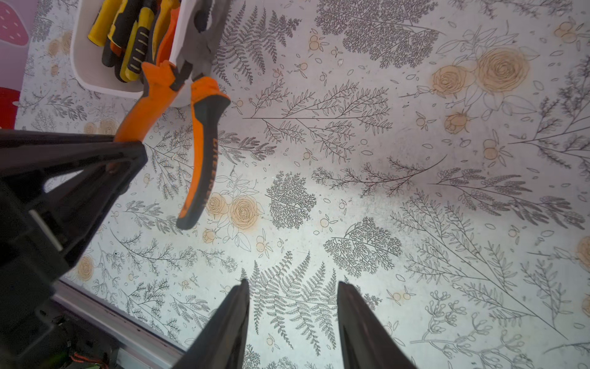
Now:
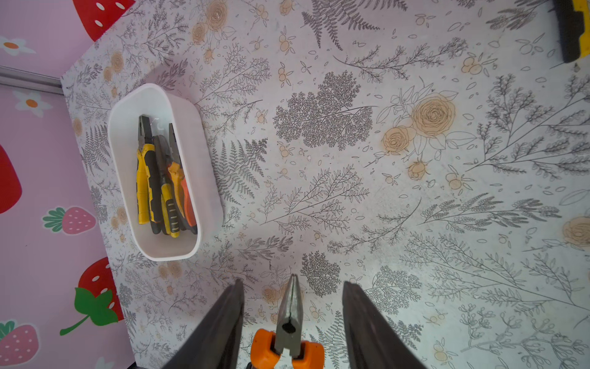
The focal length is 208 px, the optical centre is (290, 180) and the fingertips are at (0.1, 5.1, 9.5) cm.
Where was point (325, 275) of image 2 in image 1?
[295, 205]
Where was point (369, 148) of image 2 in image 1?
[415, 78]
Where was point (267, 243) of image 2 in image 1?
[242, 142]
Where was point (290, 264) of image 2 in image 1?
[257, 178]
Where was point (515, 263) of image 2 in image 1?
[514, 263]
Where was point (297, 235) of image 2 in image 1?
[283, 146]
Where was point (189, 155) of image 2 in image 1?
out of view
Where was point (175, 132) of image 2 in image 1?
out of view
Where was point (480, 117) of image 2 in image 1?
[550, 91]
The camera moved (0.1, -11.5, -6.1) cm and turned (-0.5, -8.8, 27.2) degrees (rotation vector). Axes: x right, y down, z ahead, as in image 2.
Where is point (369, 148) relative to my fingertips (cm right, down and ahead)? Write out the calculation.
Same point in image 1: (415, 78)
Lens distortion: small
Corrected for the turn = (415, 78) rotated by (0.5, 8.8, -27.2) degrees = (392, 8)
Parallax in y = 8 - 148 = -140 px
Pixels from centre = 8 - 180 = -172 px
Depth = (focal length × move down - pixels from centre × move ahead) / parallax = (208 × (-11.5) - (-172) × (-6.1)) / (-140) = (-2392 - 1049.2) / (-140) = -3441.2 / (-140) = 24.6 cm
Right of the camera ≈ 9.4 cm
Down from the camera ≈ -3.5 cm
Offset = (right, down, depth) - fingertips = (9.4, -3.5, 24.6) - (0.1, 5.1, 9.5) = (9.3, -8.6, 15.1) cm
Between the fingers? no
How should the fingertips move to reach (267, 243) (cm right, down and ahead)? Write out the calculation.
Same point in image 1: (242, 142)
Lens distortion: small, but non-square pixels can throw off triangulation
Depth by eye ≈ 32.7 cm
Right of the camera ≈ -3.6 cm
Down from the camera ≈ 9.1 cm
Offset = (right, down, depth) - fingertips = (-3.6, 9.1, 32.7) - (0.1, 5.1, 9.5) = (-3.7, 4.0, 23.2) cm
Between the fingers? no
